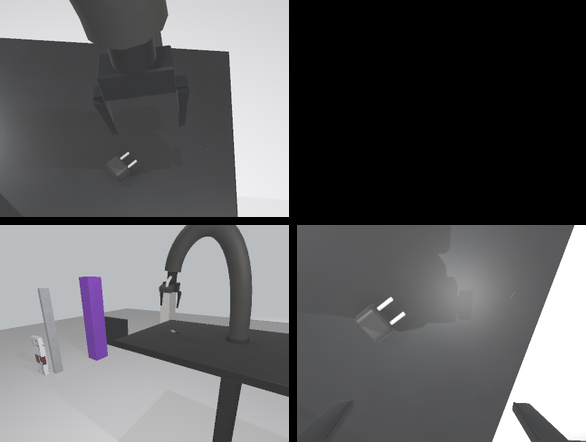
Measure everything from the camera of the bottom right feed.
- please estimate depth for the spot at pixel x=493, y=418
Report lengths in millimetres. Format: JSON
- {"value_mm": 285}
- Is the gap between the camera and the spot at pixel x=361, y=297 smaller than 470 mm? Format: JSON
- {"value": true}
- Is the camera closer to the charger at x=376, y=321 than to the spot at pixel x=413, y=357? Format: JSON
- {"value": true}
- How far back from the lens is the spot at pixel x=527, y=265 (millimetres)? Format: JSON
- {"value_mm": 217}
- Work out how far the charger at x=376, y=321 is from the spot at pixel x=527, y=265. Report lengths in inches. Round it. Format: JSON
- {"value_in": 7}
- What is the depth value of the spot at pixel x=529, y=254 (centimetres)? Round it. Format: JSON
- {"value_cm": 21}
